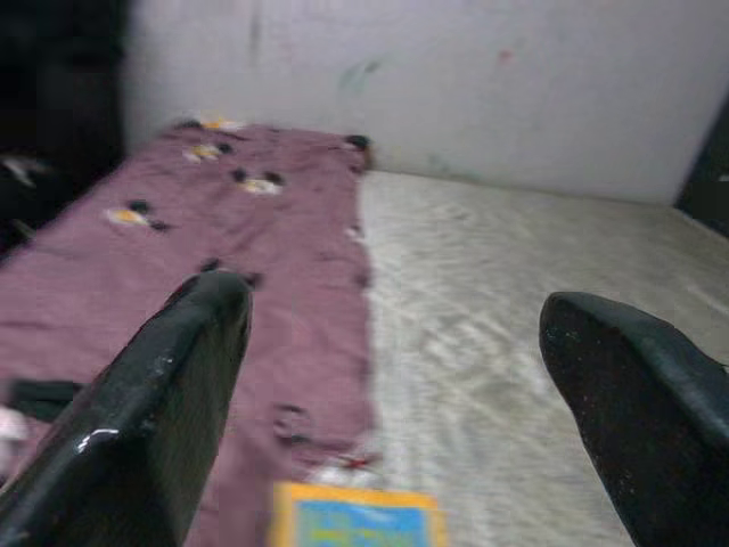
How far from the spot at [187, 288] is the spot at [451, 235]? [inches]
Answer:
40.5 in.
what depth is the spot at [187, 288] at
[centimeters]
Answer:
8.8 cm.
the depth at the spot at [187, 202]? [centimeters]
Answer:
98.3 cm.
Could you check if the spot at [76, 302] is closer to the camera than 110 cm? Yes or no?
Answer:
Yes.
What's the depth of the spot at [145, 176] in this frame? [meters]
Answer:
1.062 m.
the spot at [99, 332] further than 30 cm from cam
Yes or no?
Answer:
Yes.
